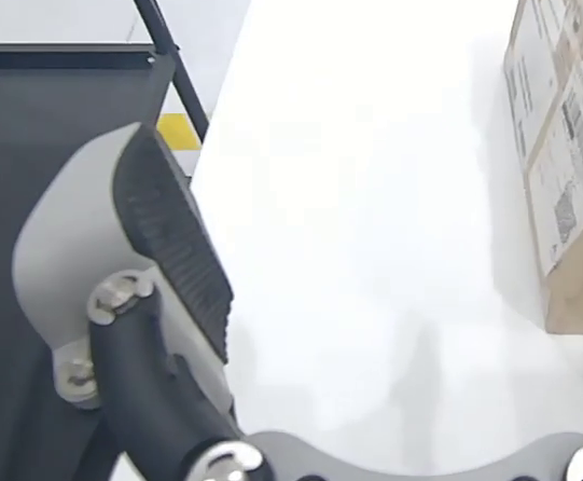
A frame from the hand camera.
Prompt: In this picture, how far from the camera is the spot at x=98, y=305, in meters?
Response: Roughly 0.096 m from the viewpoint.

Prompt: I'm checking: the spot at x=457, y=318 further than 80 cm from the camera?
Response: nope

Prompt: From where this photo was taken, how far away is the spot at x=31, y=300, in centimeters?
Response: It's roughly 10.2 cm from the lens.

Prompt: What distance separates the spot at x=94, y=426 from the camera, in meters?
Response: 0.095 m.

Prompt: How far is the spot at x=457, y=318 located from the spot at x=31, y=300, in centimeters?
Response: Close to 26.1 cm.

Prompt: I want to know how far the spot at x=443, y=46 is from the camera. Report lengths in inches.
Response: It's roughly 16.3 in from the lens.

